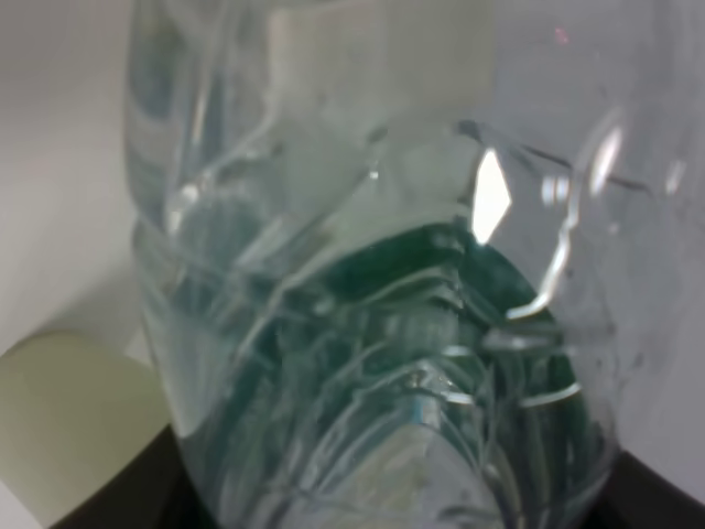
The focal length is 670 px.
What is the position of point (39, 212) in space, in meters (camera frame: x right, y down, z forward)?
(-0.104, -0.017, 0.222)

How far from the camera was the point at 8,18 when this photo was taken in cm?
18.7

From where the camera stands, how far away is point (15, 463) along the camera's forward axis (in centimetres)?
21.4

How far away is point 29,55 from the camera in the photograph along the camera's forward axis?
0.196 metres

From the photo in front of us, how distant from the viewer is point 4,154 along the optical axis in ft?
0.661

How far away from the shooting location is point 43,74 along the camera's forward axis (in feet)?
0.664

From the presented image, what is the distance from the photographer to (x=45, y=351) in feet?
0.778

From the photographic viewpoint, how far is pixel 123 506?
0.097 meters

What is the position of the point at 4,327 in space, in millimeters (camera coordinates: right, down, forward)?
(-117, 21, 226)

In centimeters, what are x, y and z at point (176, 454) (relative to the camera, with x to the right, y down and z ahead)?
(-3.1, 3.3, 11.7)

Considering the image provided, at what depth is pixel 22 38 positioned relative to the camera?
0.629 feet

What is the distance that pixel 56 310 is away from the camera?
242mm
